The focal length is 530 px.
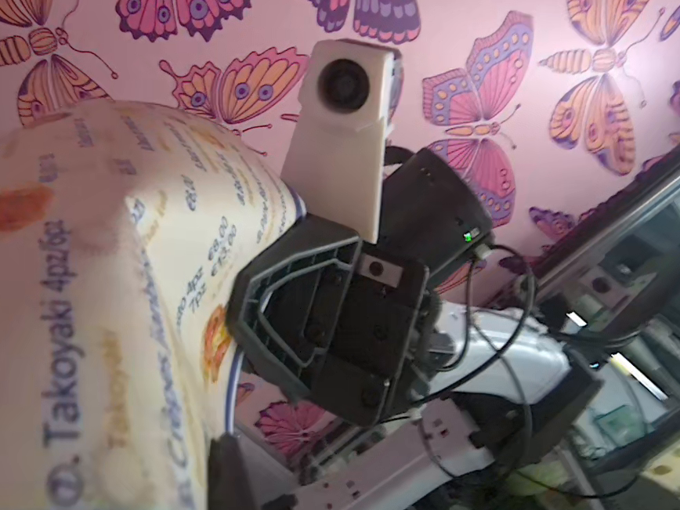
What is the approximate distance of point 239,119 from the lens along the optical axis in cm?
69.2

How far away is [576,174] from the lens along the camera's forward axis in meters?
0.90

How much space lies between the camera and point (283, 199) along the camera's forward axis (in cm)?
21.0

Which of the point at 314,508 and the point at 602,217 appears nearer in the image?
the point at 314,508

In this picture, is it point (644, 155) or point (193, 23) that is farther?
point (644, 155)

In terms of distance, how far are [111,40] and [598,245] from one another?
0.78 metres

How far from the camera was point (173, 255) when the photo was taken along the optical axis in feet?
0.39

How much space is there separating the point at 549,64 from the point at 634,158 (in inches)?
8.42

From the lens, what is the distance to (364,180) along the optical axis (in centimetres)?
24.4

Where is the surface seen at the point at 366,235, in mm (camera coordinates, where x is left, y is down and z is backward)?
(-10, -10, -257)

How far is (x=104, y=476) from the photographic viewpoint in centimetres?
6.3

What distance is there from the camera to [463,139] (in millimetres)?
814

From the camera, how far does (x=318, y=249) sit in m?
0.20

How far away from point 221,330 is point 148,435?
87 millimetres

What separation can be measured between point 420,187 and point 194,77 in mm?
439

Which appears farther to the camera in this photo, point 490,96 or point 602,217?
point 602,217

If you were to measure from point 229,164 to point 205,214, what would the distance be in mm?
34

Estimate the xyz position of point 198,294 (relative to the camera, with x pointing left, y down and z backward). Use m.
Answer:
(0.036, 0.009, -0.133)

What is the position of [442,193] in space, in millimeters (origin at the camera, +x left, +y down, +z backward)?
(-53, -34, -315)

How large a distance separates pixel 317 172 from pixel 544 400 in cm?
39.2

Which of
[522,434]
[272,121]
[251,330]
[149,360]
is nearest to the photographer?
[149,360]

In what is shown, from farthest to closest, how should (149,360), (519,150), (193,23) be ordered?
(519,150) > (193,23) > (149,360)

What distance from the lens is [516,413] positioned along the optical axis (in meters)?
0.56
